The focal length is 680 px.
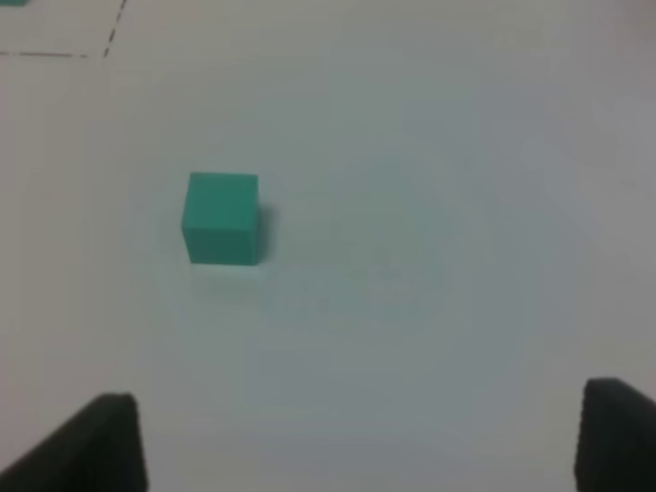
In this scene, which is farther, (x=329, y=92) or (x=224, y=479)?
(x=329, y=92)

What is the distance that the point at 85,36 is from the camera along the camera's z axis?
520mm

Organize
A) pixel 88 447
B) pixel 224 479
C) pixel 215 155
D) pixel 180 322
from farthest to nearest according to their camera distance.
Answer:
pixel 215 155
pixel 180 322
pixel 224 479
pixel 88 447

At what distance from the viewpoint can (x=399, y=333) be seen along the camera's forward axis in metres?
0.383

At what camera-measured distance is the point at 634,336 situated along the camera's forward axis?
388mm

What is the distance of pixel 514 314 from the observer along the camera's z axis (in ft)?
1.290

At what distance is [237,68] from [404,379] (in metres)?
0.270

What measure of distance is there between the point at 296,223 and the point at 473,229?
0.367 ft

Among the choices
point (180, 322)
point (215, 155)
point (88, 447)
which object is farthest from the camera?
point (215, 155)

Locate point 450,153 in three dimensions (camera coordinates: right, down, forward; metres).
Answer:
(0.084, -0.063, 0.466)

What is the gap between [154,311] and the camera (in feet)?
1.262

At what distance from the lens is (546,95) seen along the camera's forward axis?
504 millimetres

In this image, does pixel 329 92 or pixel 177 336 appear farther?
pixel 329 92

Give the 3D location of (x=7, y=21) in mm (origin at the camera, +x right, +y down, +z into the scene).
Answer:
(-244, -171, 524)

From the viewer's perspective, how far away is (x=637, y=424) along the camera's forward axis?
0.320ft

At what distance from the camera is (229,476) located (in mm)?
333

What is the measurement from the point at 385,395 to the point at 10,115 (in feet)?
1.039

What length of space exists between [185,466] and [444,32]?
38.2cm

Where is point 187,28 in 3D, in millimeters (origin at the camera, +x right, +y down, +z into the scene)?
(-108, -168, 530)

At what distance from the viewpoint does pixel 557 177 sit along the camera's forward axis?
0.456 m

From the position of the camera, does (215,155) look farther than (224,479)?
Yes

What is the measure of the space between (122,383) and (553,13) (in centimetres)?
44.3

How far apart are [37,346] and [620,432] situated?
1.096ft
